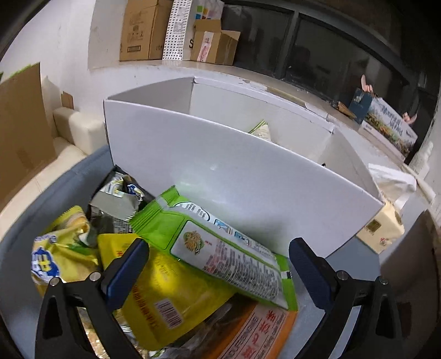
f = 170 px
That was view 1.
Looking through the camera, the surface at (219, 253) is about 119 mm away.
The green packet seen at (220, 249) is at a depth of 122 mm.
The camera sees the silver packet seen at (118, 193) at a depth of 132 mm.
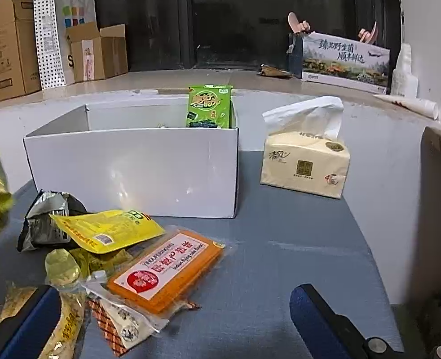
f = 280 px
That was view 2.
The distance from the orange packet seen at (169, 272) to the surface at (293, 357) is 132 mm.
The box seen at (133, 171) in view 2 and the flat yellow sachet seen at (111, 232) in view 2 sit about 95 mm from each other.
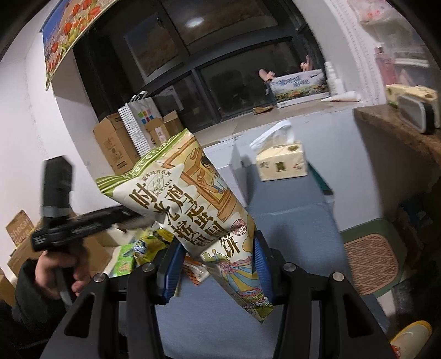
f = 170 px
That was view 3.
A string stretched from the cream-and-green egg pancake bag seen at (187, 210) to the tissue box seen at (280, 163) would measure 388 mm.
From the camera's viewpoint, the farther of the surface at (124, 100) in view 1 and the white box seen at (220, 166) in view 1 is the surface at (124, 100) in view 1.
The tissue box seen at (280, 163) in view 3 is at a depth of 421 mm.
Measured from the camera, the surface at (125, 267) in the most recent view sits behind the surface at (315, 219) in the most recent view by 80 mm.
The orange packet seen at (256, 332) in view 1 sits 97 mm from the camera.
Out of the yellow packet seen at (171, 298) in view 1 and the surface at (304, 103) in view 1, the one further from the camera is the surface at (304, 103) in view 1.
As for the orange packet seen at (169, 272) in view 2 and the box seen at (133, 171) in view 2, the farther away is the box.
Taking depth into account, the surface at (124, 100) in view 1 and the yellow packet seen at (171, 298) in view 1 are 202 mm apart.
